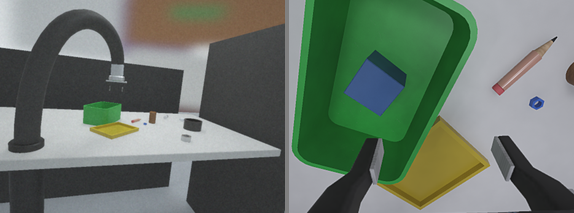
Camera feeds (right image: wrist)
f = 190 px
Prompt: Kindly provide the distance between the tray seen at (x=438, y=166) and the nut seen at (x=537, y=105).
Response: Approximately 18.5 cm

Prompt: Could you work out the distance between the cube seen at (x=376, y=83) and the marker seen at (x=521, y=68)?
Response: Approximately 17.8 cm

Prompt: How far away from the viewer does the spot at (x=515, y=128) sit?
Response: Approximately 30.1 cm

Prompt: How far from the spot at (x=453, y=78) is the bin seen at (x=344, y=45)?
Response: Approximately 14.4 cm

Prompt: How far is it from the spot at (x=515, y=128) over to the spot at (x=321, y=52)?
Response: Approximately 28.1 cm

